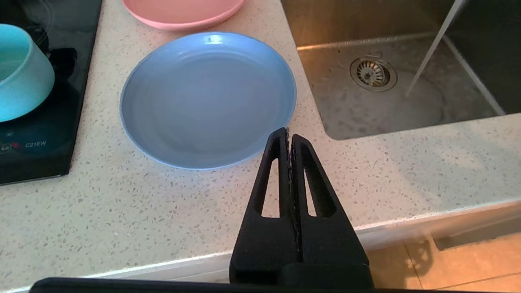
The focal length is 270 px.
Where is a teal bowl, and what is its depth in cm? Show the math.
Pixel: (22, 77)
Opposite edges: (27, 32), (27, 113)
Size in the image = 113 - 32 = 81 px
Physical size ≈ 8.6 cm
Distance = focal length · physical size / size in the image = 270 · 8.6 / 81 = 28.7 cm
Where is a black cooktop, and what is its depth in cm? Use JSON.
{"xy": [36, 142], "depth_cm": 28.4}
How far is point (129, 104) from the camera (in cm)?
29.0
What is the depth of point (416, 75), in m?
0.639
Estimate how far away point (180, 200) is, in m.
0.265
